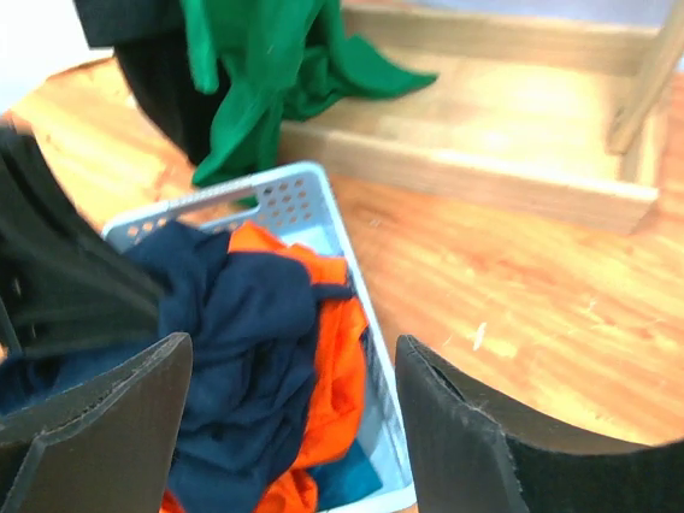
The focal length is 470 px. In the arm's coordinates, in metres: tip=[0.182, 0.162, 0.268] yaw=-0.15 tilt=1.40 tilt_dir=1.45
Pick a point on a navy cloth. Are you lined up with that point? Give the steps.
Navy cloth: pixel (247, 306)
Going straight down, the gripper lands at: (350, 472)
Error right in the picture ≈ -0.048 m
Error up in the picture ≈ 0.072 m
Picture right, in the arm's axes = (cos(yaw), sin(yaw)) = (cos(-0.15), sin(-0.15)) = (0.989, -0.149)
Picture up, in the arm's axes = (-sin(yaw), cos(yaw)) = (0.149, 0.989)
Move = error right * picture right + error up * picture up = -0.048 * (0.989, -0.149) + 0.072 * (0.149, 0.989) = (-0.037, 0.078) m
New position = tip + move = (0.182, 0.162) + (-0.037, 0.078) = (0.145, 0.240) m
Length of the move = sqrt((-0.037)^2 + 0.078^2) = 0.086 m
Lined up (within 0.02 m)? 0.086 >= 0.02, so no
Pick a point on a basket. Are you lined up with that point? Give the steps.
Basket: pixel (295, 207)
Going straight down, the gripper lands at: (350, 472)
Error right in the picture ≈ -0.042 m
Error up in the picture ≈ 0.240 m
Picture right, in the arm's axes = (cos(yaw), sin(yaw)) = (cos(-0.15), sin(-0.15)) = (0.989, -0.149)
Picture up, in the arm's axes = (-sin(yaw), cos(yaw)) = (0.149, 0.989)
Move = error right * picture right + error up * picture up = -0.042 * (0.989, -0.149) + 0.240 * (0.149, 0.989) = (-0.006, 0.244) m
New position = tip + move = (0.182, 0.162) + (-0.006, 0.244) = (0.176, 0.406) m
Length of the move = sqrt((-0.006)^2 + 0.244^2) = 0.244 m
Lined up (within 0.02 m)? 0.244 >= 0.02, so no
